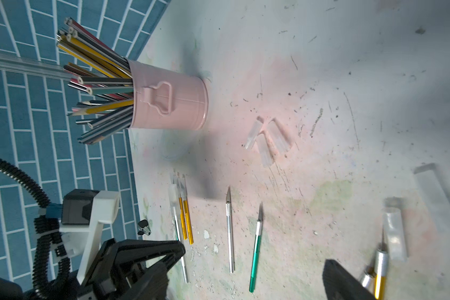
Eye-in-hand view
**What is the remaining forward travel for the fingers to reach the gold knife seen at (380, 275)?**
40 mm

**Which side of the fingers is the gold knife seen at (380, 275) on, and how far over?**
right by 123 mm

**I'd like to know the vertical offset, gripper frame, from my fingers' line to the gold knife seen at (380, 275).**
down by 63 mm

